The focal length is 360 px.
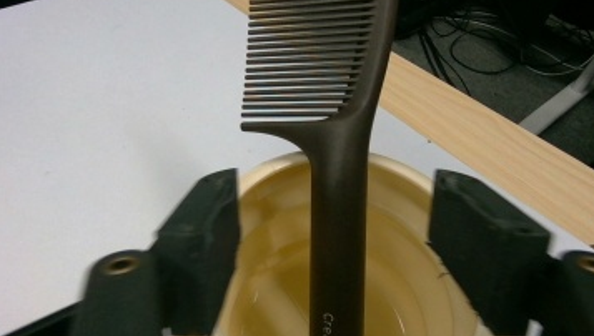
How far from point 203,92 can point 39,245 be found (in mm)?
161

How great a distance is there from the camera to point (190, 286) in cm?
7.0

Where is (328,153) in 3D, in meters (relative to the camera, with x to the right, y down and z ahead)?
(0.008, -0.004, 0.095)

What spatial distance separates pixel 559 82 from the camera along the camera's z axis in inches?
53.73

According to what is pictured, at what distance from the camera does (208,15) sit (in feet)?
1.259

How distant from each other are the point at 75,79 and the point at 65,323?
30.5cm

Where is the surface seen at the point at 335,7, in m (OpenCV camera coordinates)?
(0.010, -0.043, 0.096)

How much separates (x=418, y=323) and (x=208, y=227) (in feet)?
0.426

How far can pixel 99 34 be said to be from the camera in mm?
357

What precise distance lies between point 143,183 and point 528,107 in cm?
141.0

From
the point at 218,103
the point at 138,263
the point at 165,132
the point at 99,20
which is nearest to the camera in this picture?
the point at 138,263

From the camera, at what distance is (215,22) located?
1.230 feet

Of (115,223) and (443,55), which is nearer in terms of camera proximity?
(115,223)

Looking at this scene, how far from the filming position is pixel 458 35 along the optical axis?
1.559 m

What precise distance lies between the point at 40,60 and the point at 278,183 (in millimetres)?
314

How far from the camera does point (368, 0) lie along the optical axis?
0.310ft

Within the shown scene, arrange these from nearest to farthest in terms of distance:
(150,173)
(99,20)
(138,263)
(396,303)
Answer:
(138,263) → (396,303) → (150,173) → (99,20)

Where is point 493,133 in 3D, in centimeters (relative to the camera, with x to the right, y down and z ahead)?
(16.9, -2.9, 30.5)

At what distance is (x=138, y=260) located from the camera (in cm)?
6.7

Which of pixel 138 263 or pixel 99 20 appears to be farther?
pixel 99 20

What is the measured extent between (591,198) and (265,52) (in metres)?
0.286

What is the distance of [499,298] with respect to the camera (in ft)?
0.233

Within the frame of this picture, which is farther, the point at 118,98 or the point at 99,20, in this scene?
the point at 99,20
